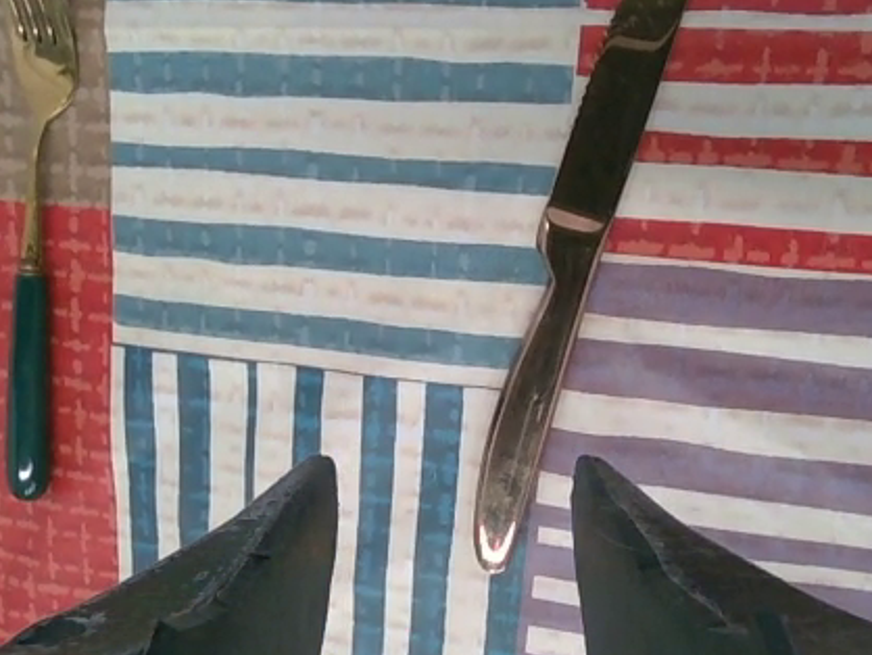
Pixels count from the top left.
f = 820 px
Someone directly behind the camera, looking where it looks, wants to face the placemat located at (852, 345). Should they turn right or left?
right
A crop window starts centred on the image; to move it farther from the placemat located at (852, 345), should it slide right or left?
left
